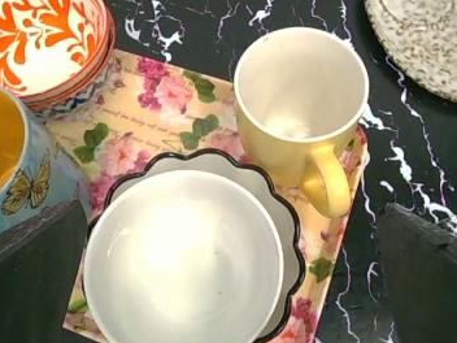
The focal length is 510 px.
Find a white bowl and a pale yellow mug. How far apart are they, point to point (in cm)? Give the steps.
White bowl: pixel (182, 272), depth ≈ 34.2 cm
Pale yellow mug: pixel (300, 81), depth ≈ 35.5 cm
Gap across the image ≈ 15.4 cm
Depth gap = 35.5 - 34.2 = 1.3 cm
Straight-line distance = √(gap across the image² + depth gap²) = √(15.4² + 1.3²) = 15.5 cm
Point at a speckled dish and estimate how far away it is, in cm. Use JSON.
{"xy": [438, 18], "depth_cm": 43.8}
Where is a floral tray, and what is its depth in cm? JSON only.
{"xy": [156, 107], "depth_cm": 41.6}
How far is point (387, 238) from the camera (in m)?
0.140
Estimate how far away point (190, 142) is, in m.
0.402
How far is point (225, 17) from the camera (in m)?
0.457
